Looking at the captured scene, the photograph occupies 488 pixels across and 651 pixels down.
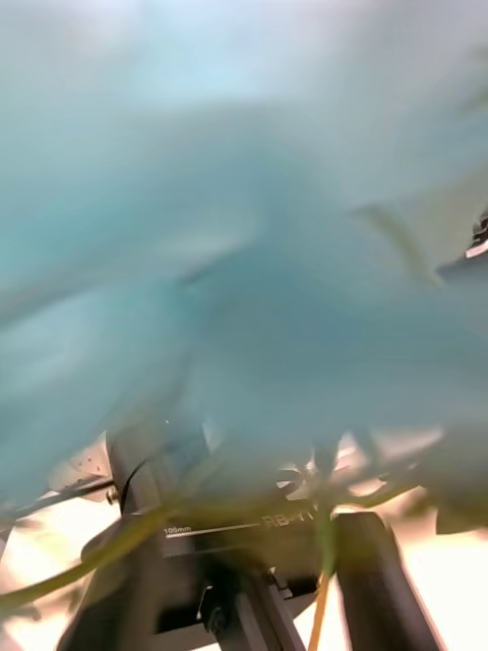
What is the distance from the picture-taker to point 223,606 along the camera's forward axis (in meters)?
0.166

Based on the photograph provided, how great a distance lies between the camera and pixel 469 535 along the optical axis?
0.468 meters
